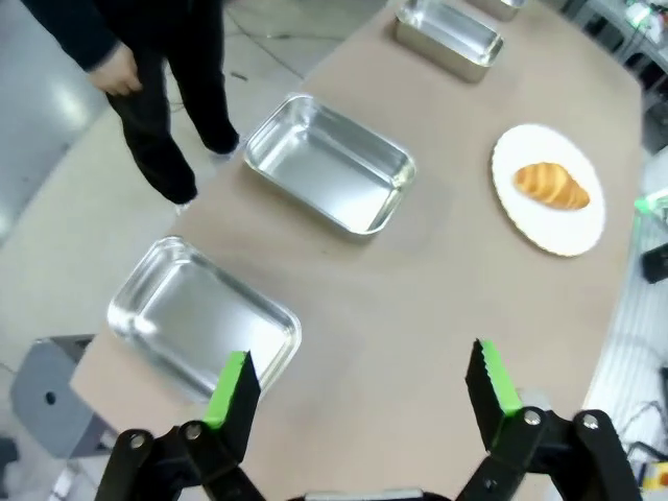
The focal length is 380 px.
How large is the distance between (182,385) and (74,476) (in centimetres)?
124.6

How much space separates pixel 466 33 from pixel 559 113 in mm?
228

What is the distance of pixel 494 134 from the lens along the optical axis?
21.29 inches

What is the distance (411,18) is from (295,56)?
120.8cm

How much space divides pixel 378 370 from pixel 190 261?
0.25 meters

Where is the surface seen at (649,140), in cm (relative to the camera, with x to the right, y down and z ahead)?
(200.4, -73.5, 171.6)

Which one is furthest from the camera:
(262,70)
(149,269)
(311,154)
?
(262,70)

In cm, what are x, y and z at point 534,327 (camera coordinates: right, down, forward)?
(27.2, 9.6, 45.8)

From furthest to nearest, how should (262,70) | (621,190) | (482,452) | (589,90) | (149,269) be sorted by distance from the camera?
(262,70) > (589,90) > (621,190) > (482,452) > (149,269)

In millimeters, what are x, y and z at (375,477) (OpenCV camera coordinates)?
(47, 252, 380)

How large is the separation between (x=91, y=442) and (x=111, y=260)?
0.74 metres

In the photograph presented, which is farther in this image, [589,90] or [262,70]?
[262,70]

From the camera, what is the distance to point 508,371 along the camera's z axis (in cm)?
43.6

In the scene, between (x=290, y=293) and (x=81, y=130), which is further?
(x=81, y=130)

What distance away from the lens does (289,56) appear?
1631 mm

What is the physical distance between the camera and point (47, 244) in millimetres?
1271

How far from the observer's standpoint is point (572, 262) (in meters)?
0.49

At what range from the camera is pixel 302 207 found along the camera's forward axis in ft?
1.43

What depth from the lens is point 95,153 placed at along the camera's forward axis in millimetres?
1404

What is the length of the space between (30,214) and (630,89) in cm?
219.2

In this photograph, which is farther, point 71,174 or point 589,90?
point 71,174

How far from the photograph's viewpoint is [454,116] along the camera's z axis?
1.772 ft

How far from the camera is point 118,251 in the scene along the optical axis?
131.0 centimetres
